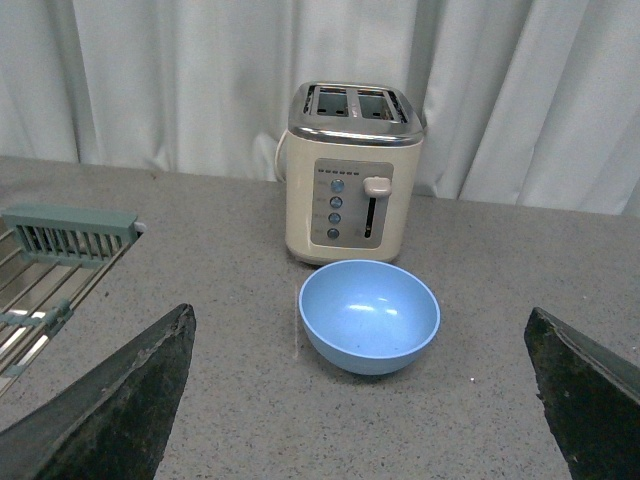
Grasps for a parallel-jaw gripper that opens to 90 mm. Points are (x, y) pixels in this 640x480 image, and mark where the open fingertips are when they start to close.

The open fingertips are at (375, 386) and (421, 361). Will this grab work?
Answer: No

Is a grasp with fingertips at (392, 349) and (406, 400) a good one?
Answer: Yes

